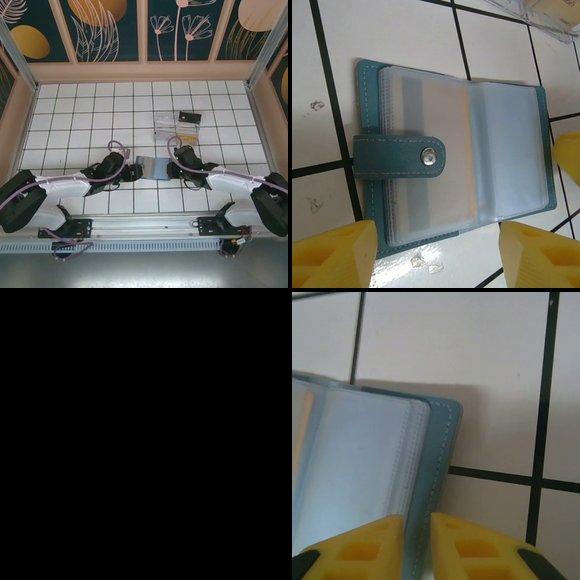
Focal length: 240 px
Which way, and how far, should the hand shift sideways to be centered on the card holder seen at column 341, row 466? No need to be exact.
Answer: left by 4cm
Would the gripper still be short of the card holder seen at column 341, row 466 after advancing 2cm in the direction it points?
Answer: yes
